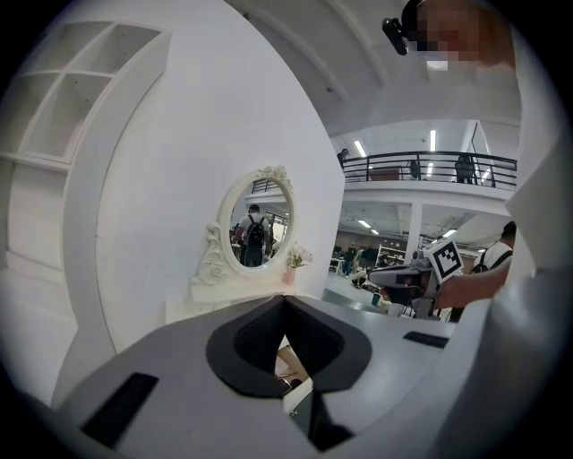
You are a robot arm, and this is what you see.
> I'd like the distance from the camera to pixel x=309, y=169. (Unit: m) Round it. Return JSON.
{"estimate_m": 1.08}
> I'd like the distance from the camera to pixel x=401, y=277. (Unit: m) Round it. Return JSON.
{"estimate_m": 0.21}
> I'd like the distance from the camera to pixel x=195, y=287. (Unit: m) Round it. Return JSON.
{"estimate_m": 0.57}
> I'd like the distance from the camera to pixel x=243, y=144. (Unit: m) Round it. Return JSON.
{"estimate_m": 0.66}
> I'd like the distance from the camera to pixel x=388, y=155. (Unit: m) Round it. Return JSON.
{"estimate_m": 3.03}
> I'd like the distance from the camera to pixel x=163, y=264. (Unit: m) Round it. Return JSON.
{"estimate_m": 0.49}
